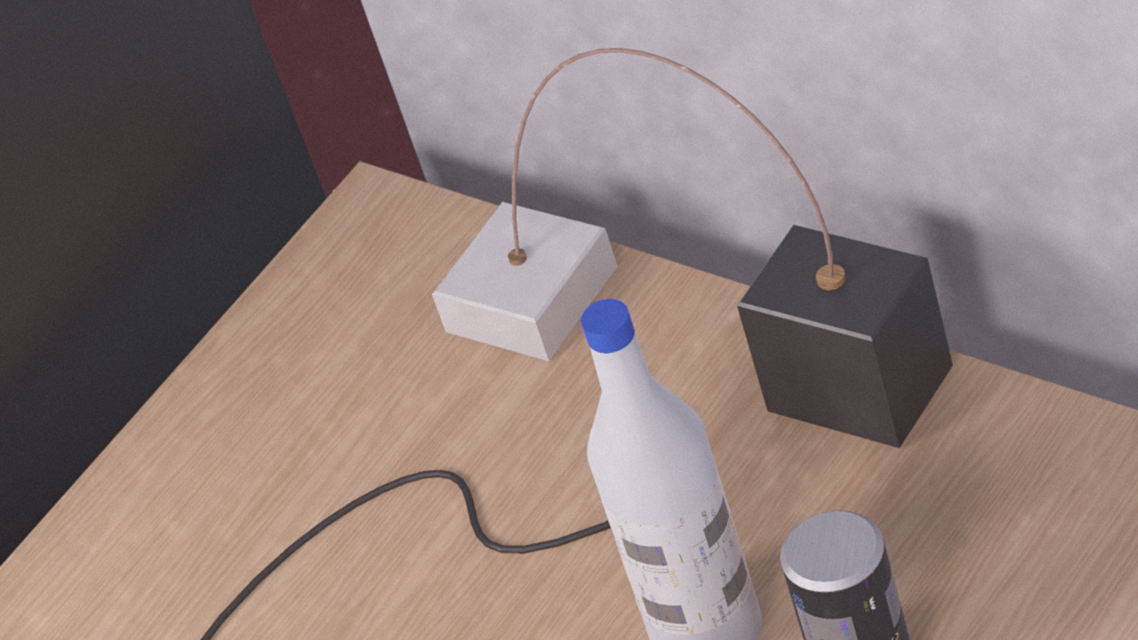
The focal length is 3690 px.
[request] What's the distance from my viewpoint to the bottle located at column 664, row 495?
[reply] 2.30 m or so.
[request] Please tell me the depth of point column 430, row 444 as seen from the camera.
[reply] 2.63 m, roughly.
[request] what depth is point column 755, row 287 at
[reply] 2.50 m, roughly.
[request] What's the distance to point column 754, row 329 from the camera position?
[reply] Roughly 2.50 m from the viewpoint.
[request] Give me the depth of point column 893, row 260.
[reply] Point column 893, row 260 sits about 2.49 m away.
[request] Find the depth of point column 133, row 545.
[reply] Point column 133, row 545 sits about 2.63 m away.
